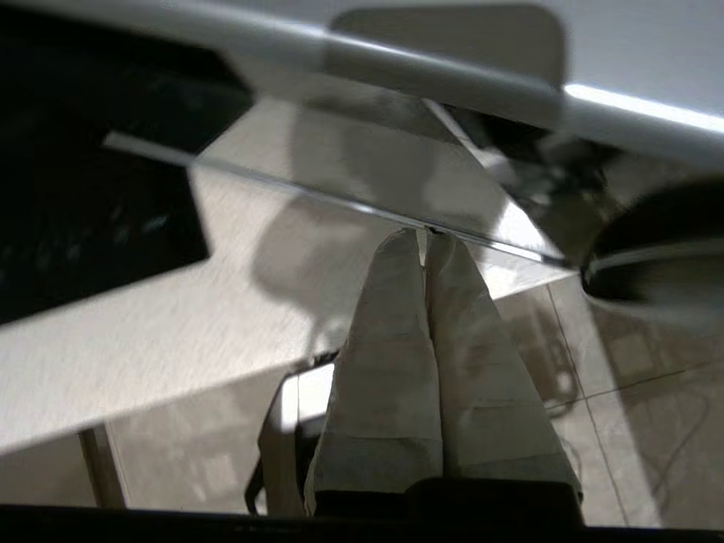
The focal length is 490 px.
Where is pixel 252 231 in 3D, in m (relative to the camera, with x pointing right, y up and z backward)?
(-0.087, 0.032, -0.386)

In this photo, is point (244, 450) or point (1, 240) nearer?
point (1, 240)

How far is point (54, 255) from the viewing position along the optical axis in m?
0.408

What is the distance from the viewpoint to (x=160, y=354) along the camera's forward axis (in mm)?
394

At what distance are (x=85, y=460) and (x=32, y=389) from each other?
0.968m

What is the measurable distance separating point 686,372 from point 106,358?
1.169 m

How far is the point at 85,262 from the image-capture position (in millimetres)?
403

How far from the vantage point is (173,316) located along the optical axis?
392 mm

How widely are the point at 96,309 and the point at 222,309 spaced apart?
0.357 ft

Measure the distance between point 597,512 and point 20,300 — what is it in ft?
3.993

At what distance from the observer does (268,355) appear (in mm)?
384

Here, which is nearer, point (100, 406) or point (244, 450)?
point (100, 406)

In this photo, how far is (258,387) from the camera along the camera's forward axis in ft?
4.035

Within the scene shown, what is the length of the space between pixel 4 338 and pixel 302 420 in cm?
63.1

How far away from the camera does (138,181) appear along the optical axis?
393mm

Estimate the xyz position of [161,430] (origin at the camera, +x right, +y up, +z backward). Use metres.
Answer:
(-0.524, -0.414, -1.272)

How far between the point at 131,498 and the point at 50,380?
1066mm

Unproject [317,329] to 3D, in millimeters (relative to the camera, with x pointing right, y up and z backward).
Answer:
(-35, -45, -379)

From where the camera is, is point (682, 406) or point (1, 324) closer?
point (1, 324)

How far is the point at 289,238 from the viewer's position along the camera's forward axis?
38.3 centimetres

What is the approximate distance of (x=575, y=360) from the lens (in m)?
1.120
